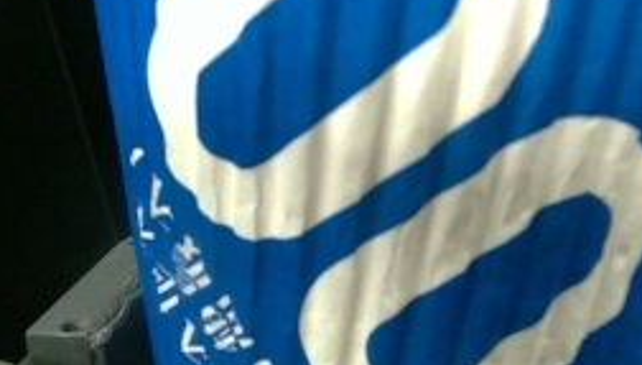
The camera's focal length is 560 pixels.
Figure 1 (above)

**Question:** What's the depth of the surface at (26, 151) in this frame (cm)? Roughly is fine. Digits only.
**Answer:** 105

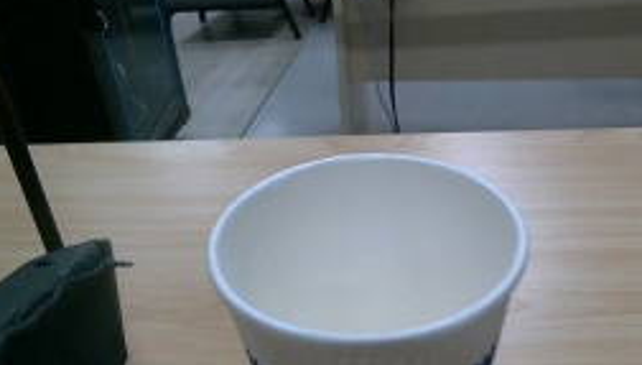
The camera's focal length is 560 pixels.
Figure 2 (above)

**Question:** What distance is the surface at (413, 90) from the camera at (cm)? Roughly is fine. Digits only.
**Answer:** 236

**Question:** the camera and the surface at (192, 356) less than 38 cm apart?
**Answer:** Yep

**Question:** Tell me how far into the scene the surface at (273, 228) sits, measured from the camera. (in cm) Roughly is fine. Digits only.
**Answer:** 16

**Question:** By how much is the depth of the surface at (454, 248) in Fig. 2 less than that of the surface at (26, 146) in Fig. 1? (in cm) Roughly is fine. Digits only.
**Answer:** 89

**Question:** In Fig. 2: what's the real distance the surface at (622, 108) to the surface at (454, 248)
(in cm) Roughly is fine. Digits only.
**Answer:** 219

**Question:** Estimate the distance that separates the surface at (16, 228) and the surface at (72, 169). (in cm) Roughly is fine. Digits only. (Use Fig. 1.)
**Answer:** 16

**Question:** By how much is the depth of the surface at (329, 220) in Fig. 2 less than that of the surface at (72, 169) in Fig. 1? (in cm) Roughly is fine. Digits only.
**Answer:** 97

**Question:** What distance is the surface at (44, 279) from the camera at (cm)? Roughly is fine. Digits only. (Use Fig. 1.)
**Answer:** 109

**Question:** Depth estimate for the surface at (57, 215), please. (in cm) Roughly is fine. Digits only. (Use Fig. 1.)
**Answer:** 111

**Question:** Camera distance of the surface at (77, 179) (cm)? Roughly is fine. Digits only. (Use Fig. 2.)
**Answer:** 39

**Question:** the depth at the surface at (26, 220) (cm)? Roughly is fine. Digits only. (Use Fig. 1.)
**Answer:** 105

